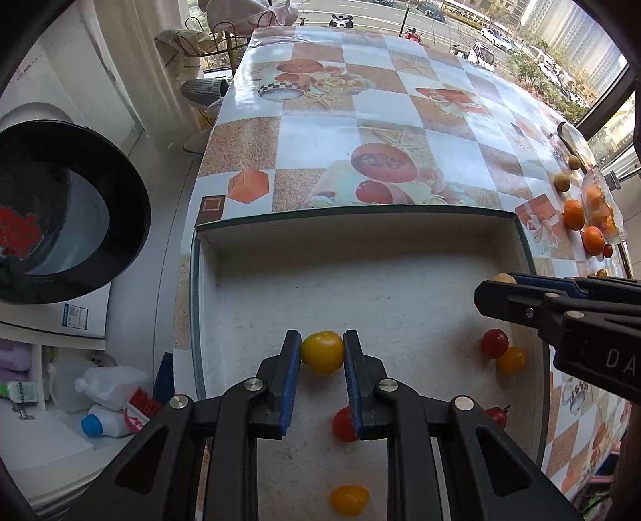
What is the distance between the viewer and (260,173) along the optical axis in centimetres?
16.5

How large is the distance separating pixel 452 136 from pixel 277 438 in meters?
0.269

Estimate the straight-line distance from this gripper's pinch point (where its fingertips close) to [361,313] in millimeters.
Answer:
27

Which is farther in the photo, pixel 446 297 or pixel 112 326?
pixel 112 326

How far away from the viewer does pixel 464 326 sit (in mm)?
142

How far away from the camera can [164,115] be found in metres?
0.642

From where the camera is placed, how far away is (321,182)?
165mm

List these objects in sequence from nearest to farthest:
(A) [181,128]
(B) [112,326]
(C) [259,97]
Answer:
(C) [259,97] → (B) [112,326] → (A) [181,128]

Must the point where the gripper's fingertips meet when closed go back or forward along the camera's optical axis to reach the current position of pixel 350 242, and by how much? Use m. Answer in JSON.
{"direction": "forward", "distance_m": 0.019}

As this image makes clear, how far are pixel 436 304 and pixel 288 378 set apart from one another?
0.106 metres

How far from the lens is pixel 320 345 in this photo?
0.111 meters

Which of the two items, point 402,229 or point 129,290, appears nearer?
point 402,229

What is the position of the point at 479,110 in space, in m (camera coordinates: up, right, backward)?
(0.210, 0.202, -0.218)

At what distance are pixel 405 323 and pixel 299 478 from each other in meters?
0.116

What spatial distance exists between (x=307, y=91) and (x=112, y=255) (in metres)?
0.504

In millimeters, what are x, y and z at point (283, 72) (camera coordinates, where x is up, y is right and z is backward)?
(224, -44, -205)

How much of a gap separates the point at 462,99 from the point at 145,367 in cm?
99.2

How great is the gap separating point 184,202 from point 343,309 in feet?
2.819

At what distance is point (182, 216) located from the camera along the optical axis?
0.756 metres

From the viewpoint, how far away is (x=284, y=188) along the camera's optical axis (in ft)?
0.532

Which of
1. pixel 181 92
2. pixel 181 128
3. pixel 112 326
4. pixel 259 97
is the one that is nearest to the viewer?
pixel 259 97

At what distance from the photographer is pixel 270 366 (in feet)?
0.307

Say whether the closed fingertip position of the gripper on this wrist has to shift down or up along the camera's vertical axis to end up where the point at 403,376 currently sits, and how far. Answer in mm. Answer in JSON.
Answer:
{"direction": "down", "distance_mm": 25}

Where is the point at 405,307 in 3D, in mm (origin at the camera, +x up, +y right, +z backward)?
(-20, 50, -143)

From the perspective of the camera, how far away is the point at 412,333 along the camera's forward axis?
139mm

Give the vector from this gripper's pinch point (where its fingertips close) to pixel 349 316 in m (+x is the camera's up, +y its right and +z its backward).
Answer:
(0.011, 0.015, -0.009)

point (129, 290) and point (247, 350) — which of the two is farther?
point (129, 290)
